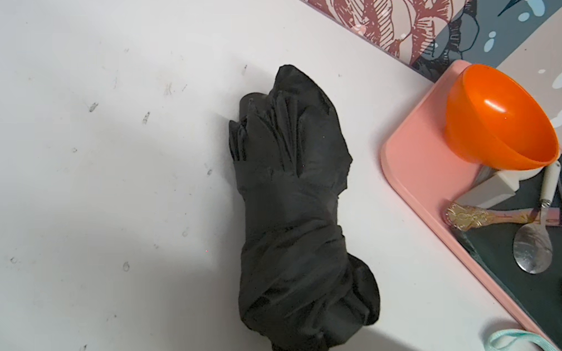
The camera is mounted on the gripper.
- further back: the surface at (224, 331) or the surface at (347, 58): the surface at (347, 58)
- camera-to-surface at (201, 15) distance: 14.2 inches
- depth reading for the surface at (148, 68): 11.7 inches
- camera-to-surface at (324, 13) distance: 20.0 inches
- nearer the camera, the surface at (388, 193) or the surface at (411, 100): the surface at (388, 193)
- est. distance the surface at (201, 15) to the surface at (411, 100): 10.0 inches
